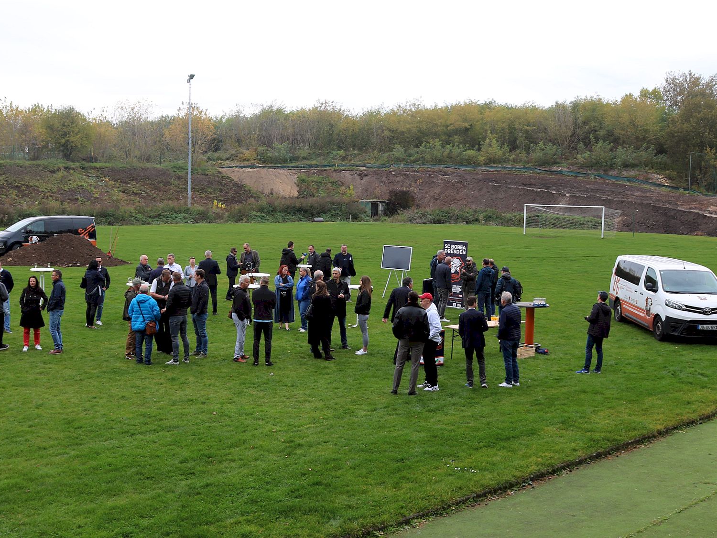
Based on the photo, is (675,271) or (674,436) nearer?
(674,436)

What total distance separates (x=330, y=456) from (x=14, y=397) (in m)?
5.91

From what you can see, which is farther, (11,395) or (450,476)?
(11,395)

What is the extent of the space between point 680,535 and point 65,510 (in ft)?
21.7

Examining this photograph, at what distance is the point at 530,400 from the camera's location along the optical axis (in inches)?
475

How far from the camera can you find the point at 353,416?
11.1 meters

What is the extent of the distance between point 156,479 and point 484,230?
4473cm

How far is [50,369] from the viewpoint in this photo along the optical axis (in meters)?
13.6

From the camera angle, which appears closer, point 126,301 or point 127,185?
point 126,301

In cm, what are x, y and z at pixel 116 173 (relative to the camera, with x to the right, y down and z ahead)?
(-2541, -1001, 7430)

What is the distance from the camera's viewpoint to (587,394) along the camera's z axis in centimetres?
1250

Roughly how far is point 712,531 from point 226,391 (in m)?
7.86

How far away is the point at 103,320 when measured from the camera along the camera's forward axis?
1846cm

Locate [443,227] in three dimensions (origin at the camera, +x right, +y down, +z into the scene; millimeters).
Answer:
(6462, -3126, 53113)

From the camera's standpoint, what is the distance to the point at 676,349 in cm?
1613

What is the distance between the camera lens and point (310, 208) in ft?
217

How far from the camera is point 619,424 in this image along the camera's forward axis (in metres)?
10.9

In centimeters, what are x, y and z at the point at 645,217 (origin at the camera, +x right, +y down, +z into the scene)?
(2423, -436, 5864)

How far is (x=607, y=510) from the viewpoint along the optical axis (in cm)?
797

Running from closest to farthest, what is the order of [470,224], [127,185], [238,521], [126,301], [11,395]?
[238,521] → [11,395] → [126,301] → [470,224] → [127,185]

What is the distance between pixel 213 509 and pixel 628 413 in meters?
7.09

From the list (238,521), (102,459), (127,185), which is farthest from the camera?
(127,185)

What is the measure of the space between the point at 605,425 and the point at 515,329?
2306mm
